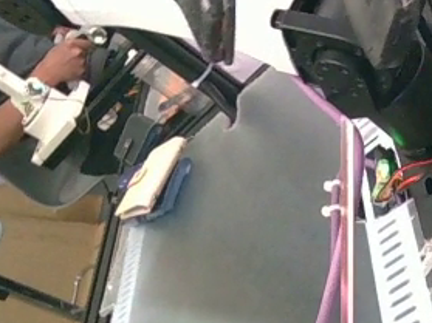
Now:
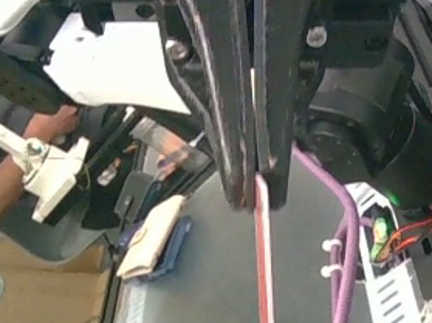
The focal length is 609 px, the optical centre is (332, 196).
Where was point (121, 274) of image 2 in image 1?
[119, 214]
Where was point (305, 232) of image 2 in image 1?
[307, 174]
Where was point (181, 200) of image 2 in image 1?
[182, 141]
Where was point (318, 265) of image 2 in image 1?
[318, 205]
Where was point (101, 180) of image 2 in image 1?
[101, 124]
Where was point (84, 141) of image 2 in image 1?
[85, 85]
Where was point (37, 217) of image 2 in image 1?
[37, 159]
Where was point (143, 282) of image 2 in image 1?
[141, 222]
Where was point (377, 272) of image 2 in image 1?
[377, 212]
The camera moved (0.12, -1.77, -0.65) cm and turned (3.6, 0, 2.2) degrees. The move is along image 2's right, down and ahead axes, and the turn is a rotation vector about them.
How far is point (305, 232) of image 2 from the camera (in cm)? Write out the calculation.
Match in image 1: (307, 174)
Lens distortion: small
Corrected for the turn = (307, 174) rotated by (-3.6, 0, -2.2) degrees = (307, 213)
Parallax in y = 213 - 232 = -19 px
Pixels from centre = 213 - 196 = 17 px
Depth = (focal length × move down - pixels from centre × move ahead) / parallax = (609 × (-1.77) - 17 × (-0.65)) / (-19) = (-1077.93 - (-11.05)) / (-19) = -1066.88 / (-19) = 56.2 cm
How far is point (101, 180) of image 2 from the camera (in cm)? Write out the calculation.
Match in image 1: (101, 124)
Lens distortion: small
Corrected for the turn = (101, 124) rotated by (-3.6, 0, -2.2) degrees = (100, 171)
Parallax in y = 171 - 180 = -9 px, too small to triangulate
Estimated depth ≈ 130.4 cm
